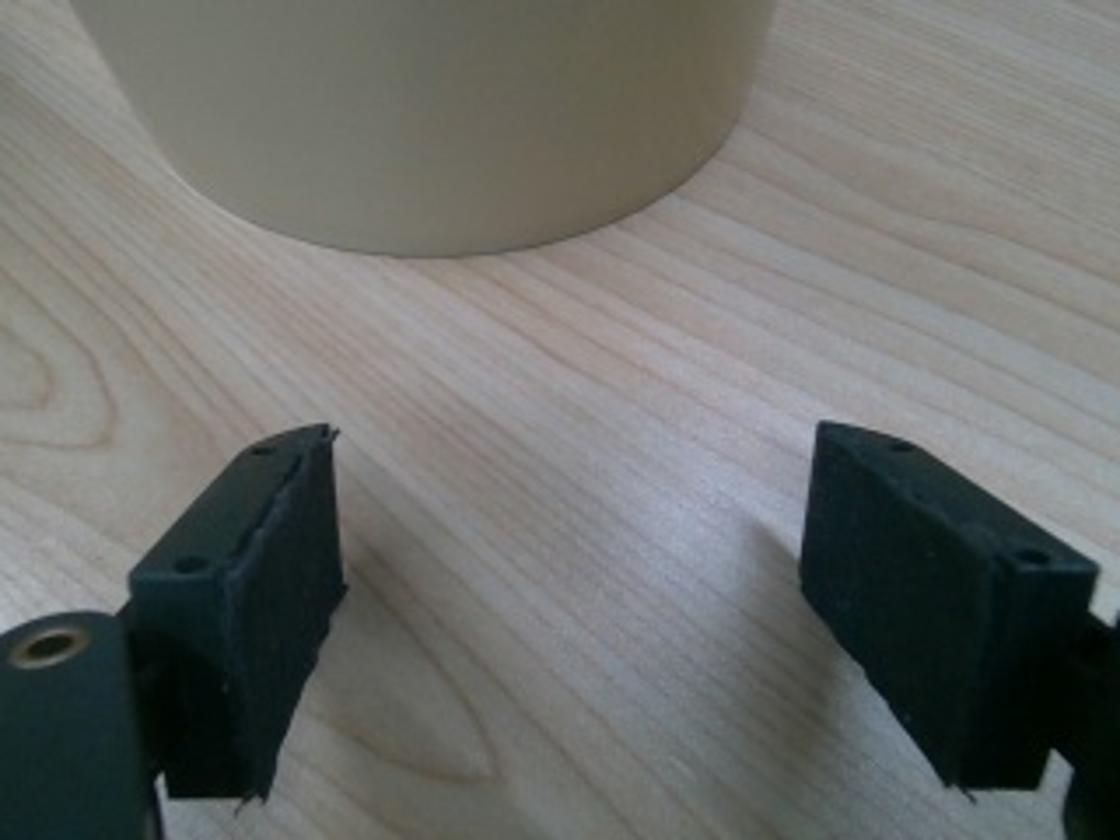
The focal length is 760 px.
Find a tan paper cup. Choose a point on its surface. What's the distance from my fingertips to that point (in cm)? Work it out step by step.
Where the fingertips would meet: pixel (569, 463), depth ≈ 11.2 cm
Tan paper cup: pixel (393, 127), depth ≈ 11.2 cm
Ahead = object depth − fingertip depth = 11.2 − 11.2 = 0.0 cm
Right of the fingertips ≈ -2.6 cm
Down from the fingertips ≈ -4.9 cm
Distance = √(ahead² + right² + down²) = √(0.0² + (-2.6)² + (-4.9)²) = 5.5 cm
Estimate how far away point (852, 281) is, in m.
0.13
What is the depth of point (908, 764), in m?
0.09
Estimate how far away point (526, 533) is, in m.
0.11
